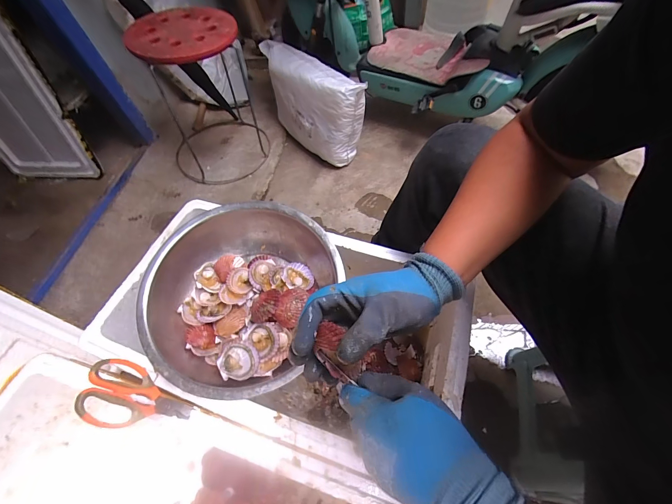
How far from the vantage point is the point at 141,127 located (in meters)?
1.20

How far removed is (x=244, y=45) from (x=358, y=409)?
1.95 meters

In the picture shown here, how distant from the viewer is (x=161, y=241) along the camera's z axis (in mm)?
694

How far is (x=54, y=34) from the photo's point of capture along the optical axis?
94.1 centimetres

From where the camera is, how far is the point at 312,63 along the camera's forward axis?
44.20 inches

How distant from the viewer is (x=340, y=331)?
294 millimetres

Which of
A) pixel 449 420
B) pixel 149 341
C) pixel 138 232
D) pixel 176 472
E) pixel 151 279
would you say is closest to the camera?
pixel 449 420

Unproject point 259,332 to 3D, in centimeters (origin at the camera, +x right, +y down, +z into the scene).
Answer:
(-14.8, 15.7, 59.7)

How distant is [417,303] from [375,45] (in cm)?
118.5

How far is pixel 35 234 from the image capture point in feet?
3.52

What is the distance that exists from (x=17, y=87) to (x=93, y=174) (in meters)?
0.32

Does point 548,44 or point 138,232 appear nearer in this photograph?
point 548,44

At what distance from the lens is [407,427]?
25.0 cm

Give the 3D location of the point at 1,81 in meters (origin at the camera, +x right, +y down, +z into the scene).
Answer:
(-1.095, -0.557, 1.010)

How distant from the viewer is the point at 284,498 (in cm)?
61.1

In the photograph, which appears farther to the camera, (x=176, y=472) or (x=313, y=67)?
(x=313, y=67)

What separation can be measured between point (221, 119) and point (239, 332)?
3.622 ft

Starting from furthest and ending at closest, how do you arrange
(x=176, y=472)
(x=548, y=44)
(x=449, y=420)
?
(x=548, y=44) > (x=176, y=472) > (x=449, y=420)

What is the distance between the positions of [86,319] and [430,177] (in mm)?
1026

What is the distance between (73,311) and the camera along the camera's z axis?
891 millimetres

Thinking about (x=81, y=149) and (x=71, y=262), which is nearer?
(x=71, y=262)

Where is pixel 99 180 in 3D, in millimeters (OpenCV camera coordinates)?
(-917, -278, 1195)

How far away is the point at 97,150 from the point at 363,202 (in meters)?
1.14
